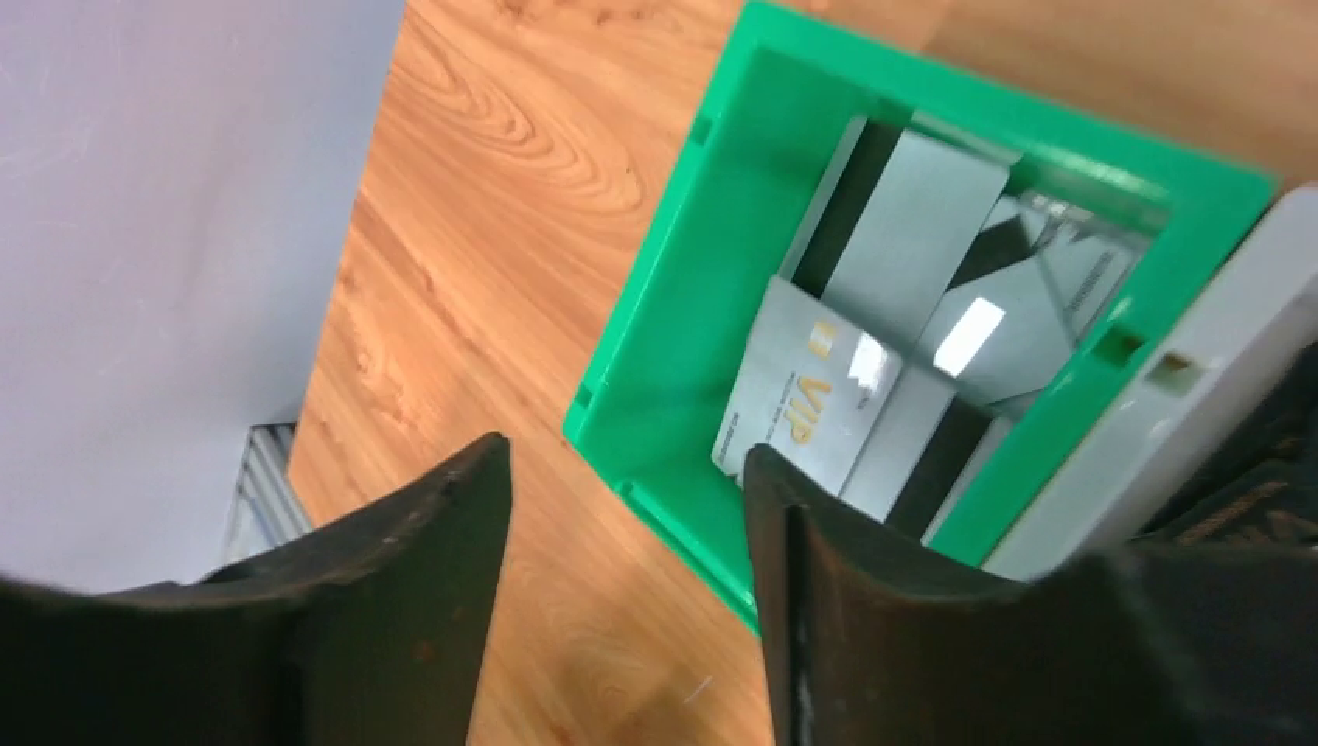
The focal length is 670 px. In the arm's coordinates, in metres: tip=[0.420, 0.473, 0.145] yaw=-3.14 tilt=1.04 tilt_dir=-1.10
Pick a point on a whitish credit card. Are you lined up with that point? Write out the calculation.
Whitish credit card: pixel (816, 373)
Spot straight below the gripper: (818, 421)
Error right in the image ~ 0.000 m
Error up in the image ~ 0.017 m
Image right, in the arm's axes = (cos(yaw), sin(yaw)) = (cos(-3.14), sin(-3.14)) = (-1.000, -0.002)
Image up, in the arm's axes = (-sin(yaw), cos(yaw)) = (0.002, -1.000)
Move = error right * image right + error up * image up = 0.000 * (-1.000, -0.002) + 0.017 * (0.002, -1.000) = (0.000, -0.017) m
Goal = tip + move = (0.420, 0.473) + (0.000, -0.017) = (0.420, 0.456) m
Distance to move = sqrt(0.000**2 + (-0.017)**2) = 0.017 m
Lined up (within 0.02 m)? 0.017 < 0.02, so yes
